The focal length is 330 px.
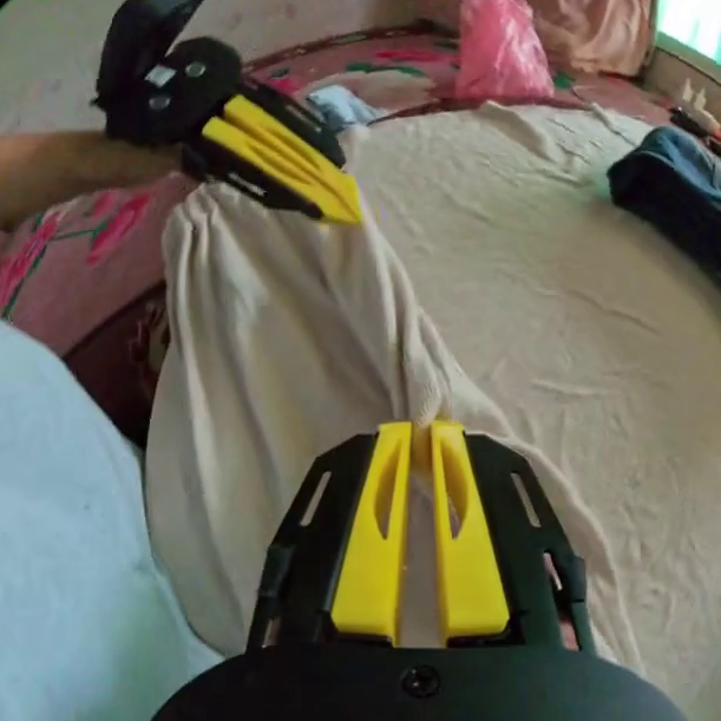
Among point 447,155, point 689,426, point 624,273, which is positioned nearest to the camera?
point 689,426

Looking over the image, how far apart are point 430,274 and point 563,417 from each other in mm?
224

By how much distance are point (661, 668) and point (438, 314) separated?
476 mm

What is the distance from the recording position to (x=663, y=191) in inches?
13.72

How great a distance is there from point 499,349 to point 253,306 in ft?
0.888

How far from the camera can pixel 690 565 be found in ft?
0.606

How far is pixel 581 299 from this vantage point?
13.72 inches

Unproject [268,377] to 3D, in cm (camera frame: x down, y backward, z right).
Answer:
(1.4, -32.9, -9.2)

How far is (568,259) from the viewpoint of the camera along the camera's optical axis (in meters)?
0.379

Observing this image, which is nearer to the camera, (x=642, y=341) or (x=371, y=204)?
(x=642, y=341)

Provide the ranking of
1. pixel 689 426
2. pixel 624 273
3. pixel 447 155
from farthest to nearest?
pixel 447 155 > pixel 624 273 > pixel 689 426

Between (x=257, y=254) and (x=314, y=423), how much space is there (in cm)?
22.3

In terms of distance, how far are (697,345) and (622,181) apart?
28.7 centimetres

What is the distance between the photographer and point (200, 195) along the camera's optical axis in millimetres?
436

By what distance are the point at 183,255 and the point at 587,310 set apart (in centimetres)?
51.6

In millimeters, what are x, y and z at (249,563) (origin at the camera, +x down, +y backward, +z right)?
(179, -259, -109)

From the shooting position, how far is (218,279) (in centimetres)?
38.6

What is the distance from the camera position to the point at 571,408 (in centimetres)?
29.1

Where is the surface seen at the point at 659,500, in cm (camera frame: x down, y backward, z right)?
(13.1, -22.8, 30.8)

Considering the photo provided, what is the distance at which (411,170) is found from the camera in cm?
49.9

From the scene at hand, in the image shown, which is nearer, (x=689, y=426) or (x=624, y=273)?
(x=689, y=426)

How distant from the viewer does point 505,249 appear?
0.396 m

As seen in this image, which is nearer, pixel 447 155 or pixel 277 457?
pixel 277 457
